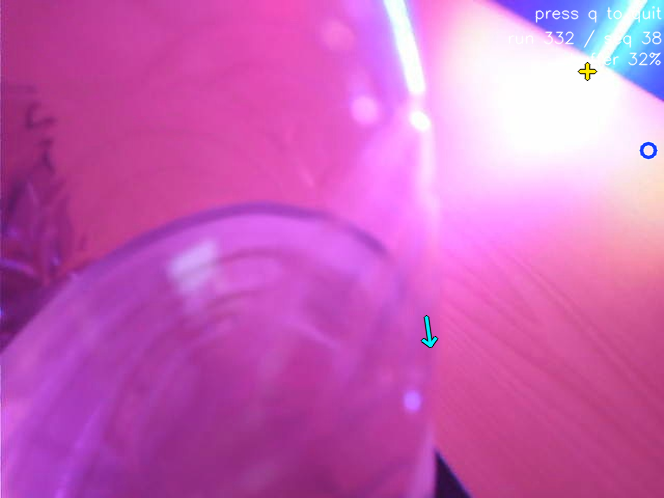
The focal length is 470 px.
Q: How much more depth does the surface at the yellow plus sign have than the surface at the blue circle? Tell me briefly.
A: It's 8.5 cm farther away.
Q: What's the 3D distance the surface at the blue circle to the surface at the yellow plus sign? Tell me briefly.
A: Somewhere around 13.4 cm.
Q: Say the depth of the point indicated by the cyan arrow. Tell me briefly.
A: 25.5 cm or so.
